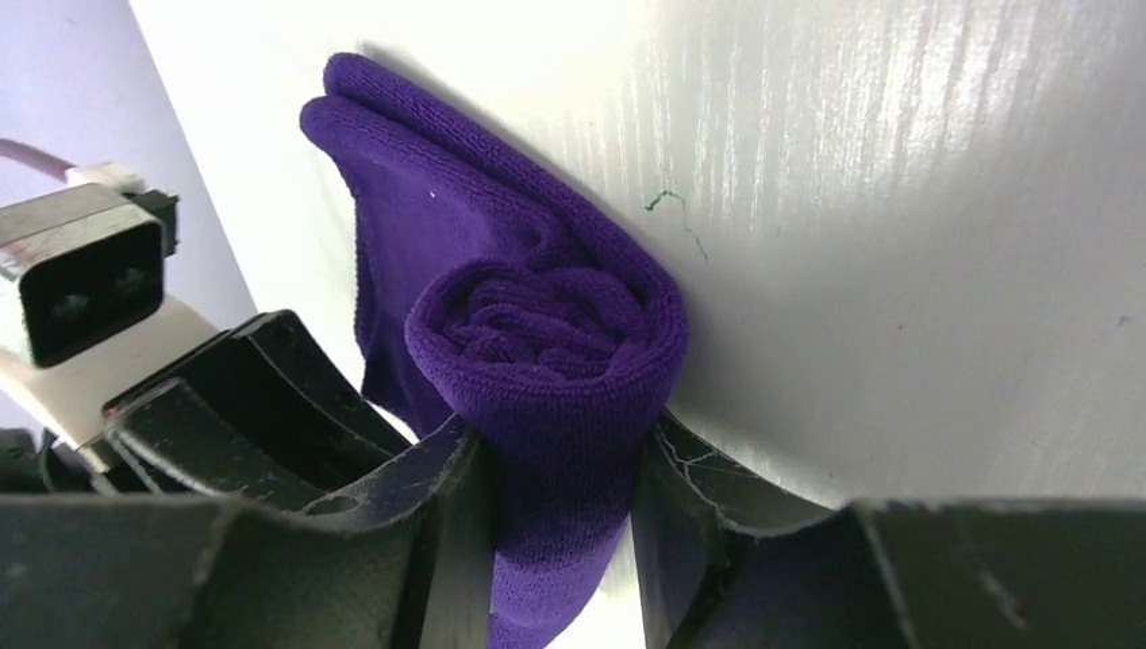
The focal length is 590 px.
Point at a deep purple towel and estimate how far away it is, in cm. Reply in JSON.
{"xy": [538, 307], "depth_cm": 13.2}
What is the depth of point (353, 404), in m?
0.213
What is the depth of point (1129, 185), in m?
0.064
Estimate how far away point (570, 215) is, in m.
0.136
